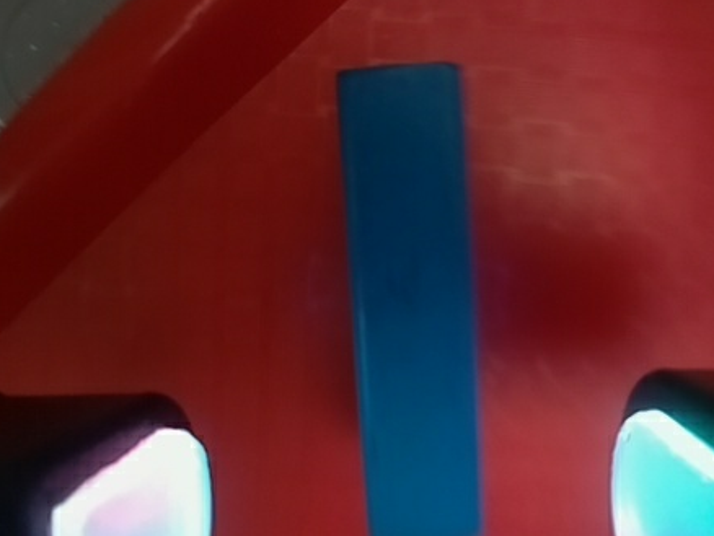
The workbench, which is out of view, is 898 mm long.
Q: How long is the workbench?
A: 898 mm
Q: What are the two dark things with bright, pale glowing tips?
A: gripper fingers
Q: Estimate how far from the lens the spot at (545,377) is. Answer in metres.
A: 0.127
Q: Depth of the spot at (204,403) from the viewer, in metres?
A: 0.130
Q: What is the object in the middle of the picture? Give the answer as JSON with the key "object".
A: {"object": "blue block"}
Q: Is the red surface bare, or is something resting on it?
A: Something is resting on the red surface.
